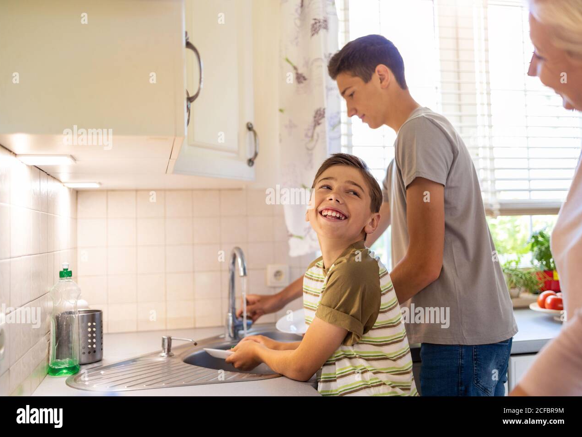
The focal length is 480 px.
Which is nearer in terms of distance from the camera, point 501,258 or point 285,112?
point 285,112

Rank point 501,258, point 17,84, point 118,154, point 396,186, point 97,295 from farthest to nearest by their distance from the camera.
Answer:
point 501,258 → point 97,295 → point 396,186 → point 118,154 → point 17,84

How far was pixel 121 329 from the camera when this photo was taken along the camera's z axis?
147cm

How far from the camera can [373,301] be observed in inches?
30.6

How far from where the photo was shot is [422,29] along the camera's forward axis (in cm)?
179

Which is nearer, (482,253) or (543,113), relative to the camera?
(482,253)

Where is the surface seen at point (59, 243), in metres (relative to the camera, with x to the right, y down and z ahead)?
(-0.57, 0.06, 1.17)

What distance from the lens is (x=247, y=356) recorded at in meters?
0.92

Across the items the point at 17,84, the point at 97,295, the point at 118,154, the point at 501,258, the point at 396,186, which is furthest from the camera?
the point at 501,258

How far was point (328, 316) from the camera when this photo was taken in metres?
0.77

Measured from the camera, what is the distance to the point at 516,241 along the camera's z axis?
193 cm

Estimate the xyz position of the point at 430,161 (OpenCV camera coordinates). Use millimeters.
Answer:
(258, -106, 892)

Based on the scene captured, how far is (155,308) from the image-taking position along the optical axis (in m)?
1.48

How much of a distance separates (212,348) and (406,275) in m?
0.58

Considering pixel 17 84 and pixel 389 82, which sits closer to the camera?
pixel 17 84

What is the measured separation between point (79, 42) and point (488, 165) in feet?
4.87

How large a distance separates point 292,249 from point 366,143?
483mm

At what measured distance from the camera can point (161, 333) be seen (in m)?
1.43

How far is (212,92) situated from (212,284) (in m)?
0.60

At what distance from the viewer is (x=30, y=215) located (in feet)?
2.93

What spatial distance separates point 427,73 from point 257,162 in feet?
2.40

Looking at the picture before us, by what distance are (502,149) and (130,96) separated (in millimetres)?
1501

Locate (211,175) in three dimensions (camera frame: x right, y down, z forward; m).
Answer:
(-0.20, -0.11, 1.21)
